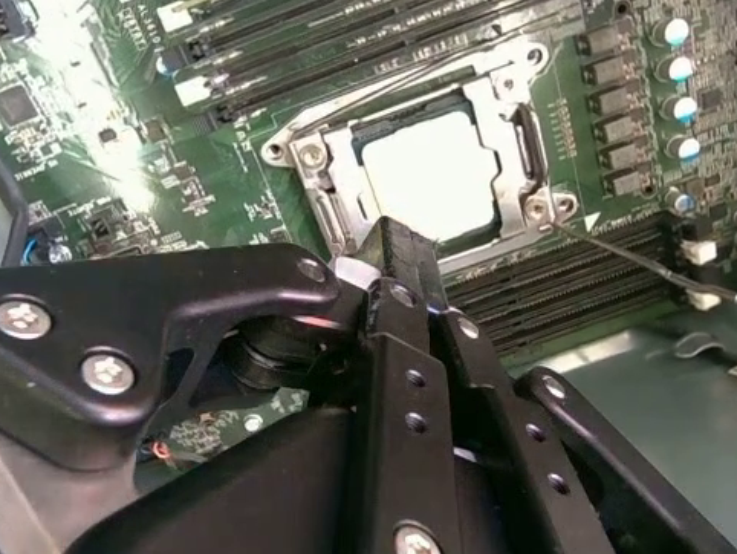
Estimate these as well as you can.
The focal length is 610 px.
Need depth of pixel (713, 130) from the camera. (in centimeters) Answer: About 22.6 cm.
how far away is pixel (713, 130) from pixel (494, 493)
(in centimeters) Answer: It comes to 19.7 cm.
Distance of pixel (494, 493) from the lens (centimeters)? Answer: Roughly 8.7 cm from the viewpoint.
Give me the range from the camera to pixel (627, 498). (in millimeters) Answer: Approximately 100 mm.
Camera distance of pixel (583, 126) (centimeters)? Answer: I'd say 22.0 cm.
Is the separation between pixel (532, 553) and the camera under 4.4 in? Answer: Yep.
